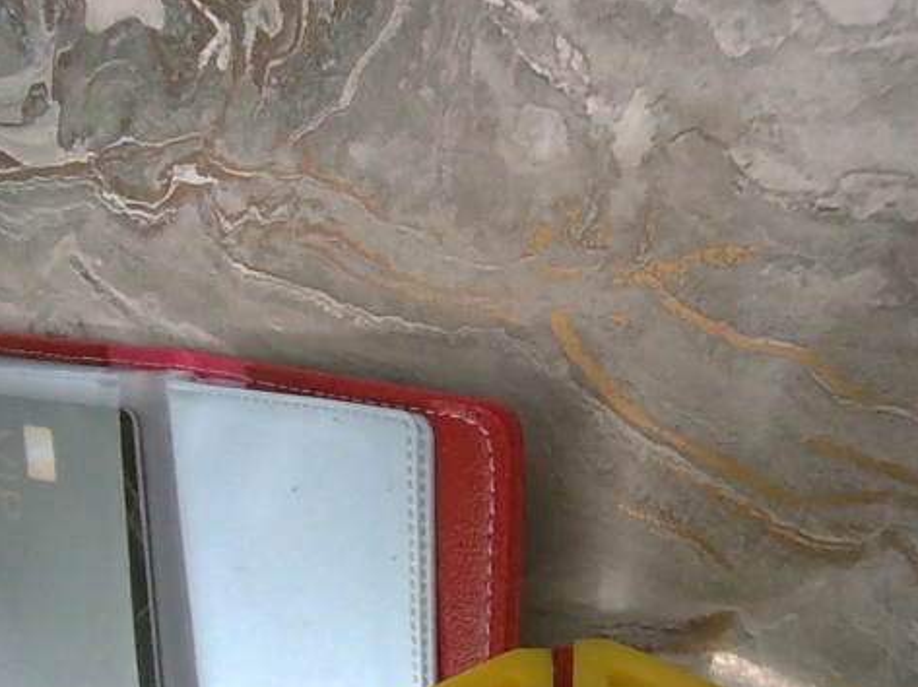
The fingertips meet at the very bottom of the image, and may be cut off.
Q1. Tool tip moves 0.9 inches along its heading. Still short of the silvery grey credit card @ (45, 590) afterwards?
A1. Yes

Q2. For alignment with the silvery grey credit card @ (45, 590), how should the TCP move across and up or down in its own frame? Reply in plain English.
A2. In the gripper's own frame, pointing the fingers straight at the silvery grey credit card @ (45, 590) calls for a shift of 4.1 inches to the left and 1.2 inches down.

